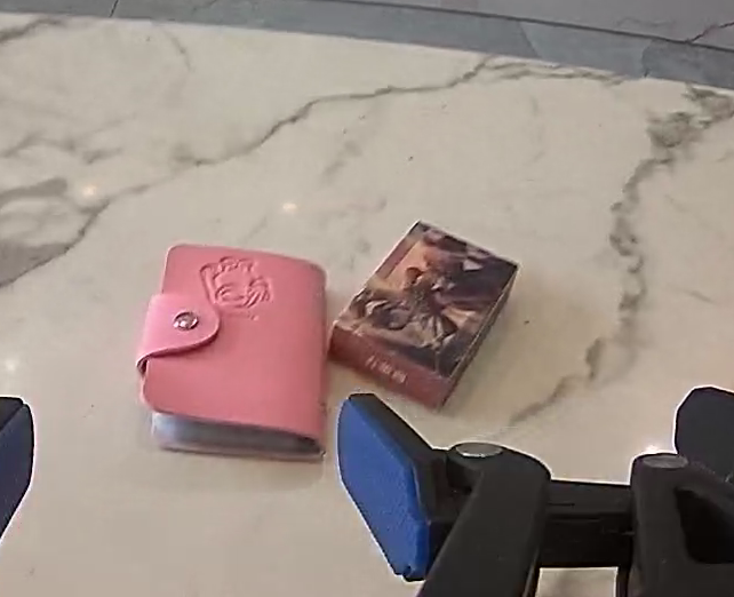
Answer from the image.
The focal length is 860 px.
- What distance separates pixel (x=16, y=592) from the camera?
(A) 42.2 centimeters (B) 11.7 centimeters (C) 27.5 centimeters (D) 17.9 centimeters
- (C)
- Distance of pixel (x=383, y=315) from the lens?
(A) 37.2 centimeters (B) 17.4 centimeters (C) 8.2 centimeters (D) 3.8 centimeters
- (A)
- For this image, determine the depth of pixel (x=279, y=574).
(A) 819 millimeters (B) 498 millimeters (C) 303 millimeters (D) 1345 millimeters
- (C)
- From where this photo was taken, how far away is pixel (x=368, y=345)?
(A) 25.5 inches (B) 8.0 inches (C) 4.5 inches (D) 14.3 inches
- (D)
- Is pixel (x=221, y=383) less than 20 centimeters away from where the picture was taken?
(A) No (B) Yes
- (A)
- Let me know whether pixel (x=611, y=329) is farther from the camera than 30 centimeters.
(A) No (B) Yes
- (B)
